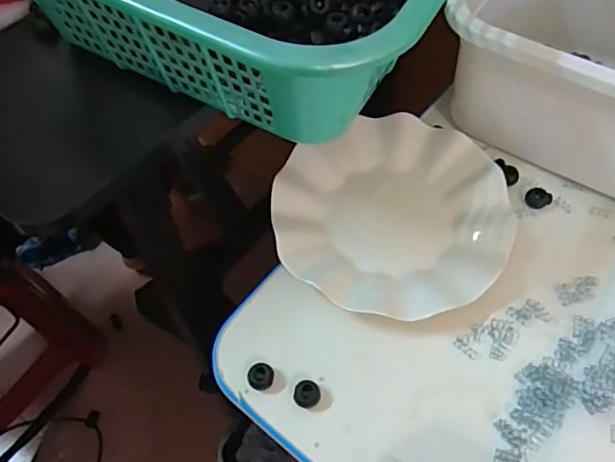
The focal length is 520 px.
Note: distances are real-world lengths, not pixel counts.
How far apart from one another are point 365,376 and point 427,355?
0.047 metres

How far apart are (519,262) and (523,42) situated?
0.161 meters

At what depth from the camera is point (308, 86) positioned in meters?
0.301

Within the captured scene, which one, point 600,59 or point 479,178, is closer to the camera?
point 479,178

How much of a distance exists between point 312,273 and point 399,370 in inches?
3.59

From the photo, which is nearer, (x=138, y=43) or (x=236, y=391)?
(x=138, y=43)

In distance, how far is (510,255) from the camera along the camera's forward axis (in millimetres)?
407

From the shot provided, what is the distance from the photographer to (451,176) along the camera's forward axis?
0.437 m

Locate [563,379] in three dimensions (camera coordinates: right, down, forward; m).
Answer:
(0.173, 0.100, 0.352)

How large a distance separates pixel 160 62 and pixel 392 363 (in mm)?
251

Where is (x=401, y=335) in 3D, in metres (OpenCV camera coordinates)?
(0.067, 0.074, 0.374)

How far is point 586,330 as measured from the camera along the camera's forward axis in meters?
0.374

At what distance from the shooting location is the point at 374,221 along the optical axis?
0.425m

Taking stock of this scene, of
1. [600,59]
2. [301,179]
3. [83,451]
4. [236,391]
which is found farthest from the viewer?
[83,451]

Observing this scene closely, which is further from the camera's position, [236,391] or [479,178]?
[479,178]

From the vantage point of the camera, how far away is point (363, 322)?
1.238 ft

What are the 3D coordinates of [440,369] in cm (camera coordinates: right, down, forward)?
(9.2, 9.6, 36.2)

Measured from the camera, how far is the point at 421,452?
1.099 feet

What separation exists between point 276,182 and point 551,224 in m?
0.226

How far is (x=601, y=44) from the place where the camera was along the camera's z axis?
1.626ft

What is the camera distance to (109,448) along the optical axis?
924mm

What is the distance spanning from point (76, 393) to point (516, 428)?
89.7cm

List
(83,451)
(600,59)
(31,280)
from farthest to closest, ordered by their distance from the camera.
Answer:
(83,451) → (31,280) → (600,59)
